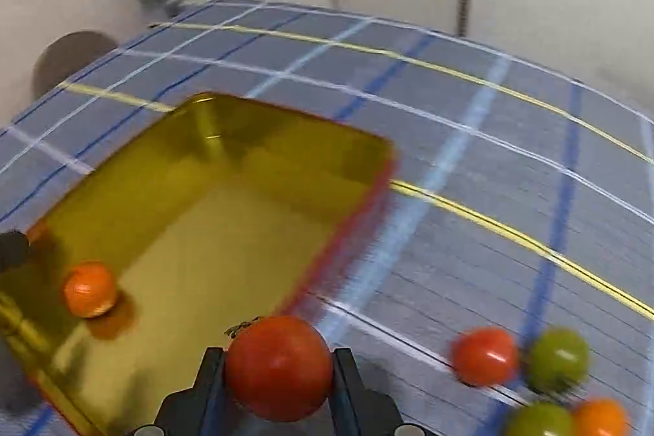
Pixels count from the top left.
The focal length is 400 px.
<question>Would moving the orange tomato at <91, 293> leftward in the camera view bring it horizontally closer to the red tomato at <278, 372>?
A. no
B. yes</question>
<answer>A. no</answer>
<question>Which side of the red tomato at <278, 372> would I tap, right or left as seen in the image, to move it closer to the orange tomato at <91, 293>?
A. right
B. left</question>
<answer>A. right</answer>
